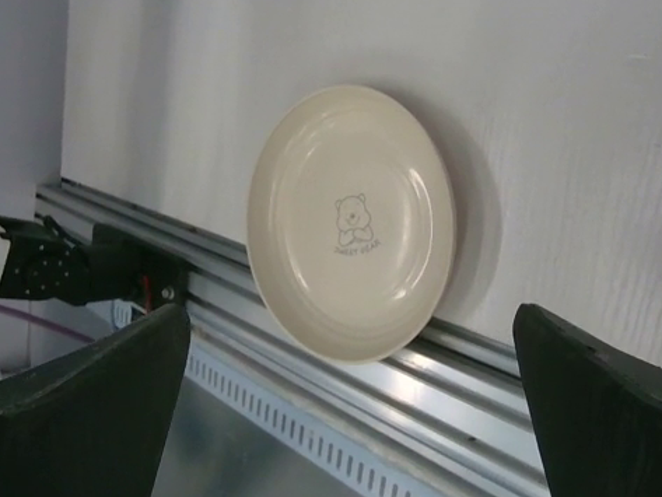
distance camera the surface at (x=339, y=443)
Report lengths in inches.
Roughly 17.3 in.

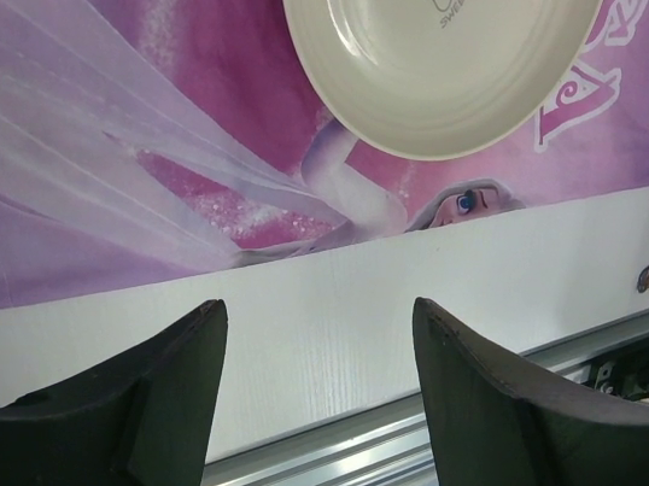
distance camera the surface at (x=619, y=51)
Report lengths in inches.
Roughly 13.0 in.

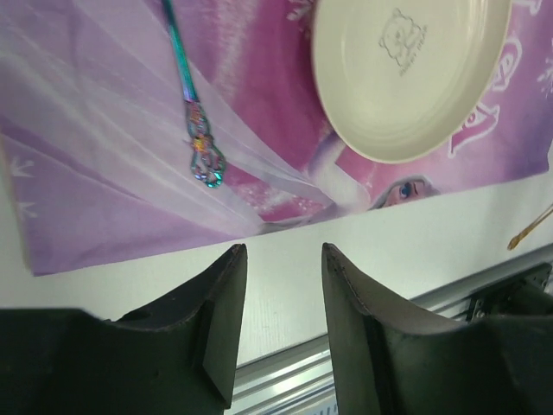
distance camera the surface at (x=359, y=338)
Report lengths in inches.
Roughly 2.8 in.

